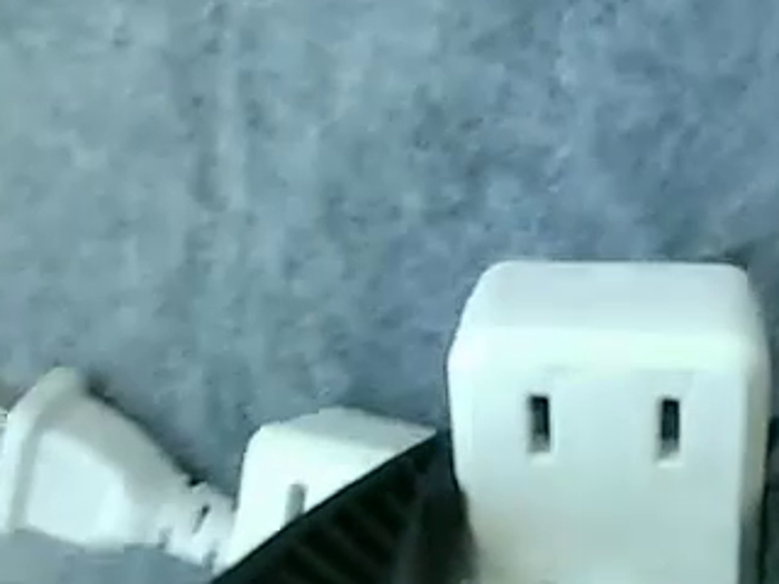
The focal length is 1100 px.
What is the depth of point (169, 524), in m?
0.155
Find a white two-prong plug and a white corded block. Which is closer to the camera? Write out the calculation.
White two-prong plug: pixel (62, 468), depth ≈ 15.0 cm
White corded block: pixel (607, 383), depth ≈ 10.6 cm
Compare the depths: 10.6 < 15.0
Closer: white corded block
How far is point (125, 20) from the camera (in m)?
0.137
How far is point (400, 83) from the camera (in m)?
0.132
